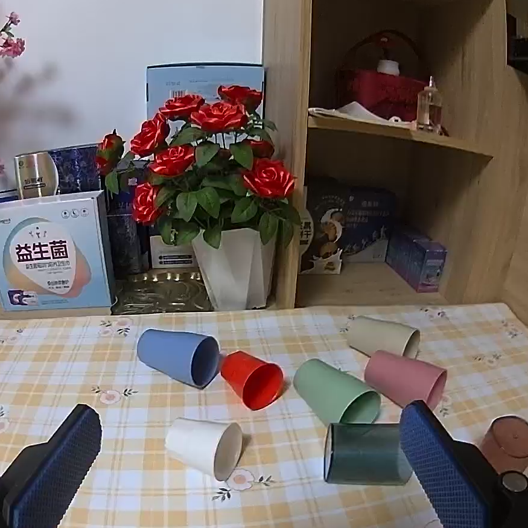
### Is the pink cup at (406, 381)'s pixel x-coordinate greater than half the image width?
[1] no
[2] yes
[2] yes

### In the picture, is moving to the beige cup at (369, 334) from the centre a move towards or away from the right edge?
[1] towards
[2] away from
[1] towards

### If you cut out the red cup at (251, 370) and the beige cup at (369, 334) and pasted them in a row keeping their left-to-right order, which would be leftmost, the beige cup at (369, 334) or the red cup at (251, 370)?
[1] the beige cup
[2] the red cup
[2] the red cup

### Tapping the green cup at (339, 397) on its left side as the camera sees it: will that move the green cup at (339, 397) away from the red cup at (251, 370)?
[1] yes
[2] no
[1] yes

